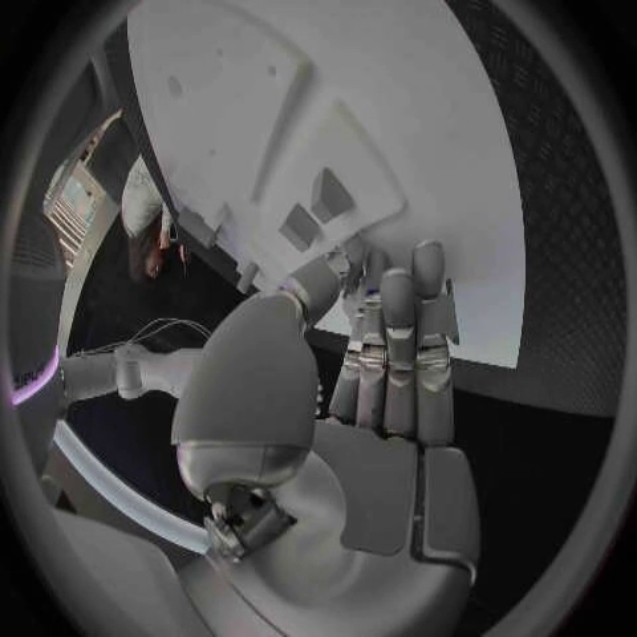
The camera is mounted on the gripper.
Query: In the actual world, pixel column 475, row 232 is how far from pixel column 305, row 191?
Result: I'd say 9.5cm.
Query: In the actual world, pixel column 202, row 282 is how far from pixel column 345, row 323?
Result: I'd say 113.0cm.
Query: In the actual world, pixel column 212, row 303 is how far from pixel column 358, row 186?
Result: I'd say 124.0cm.
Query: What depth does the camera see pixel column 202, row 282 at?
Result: Approximately 102.9cm.
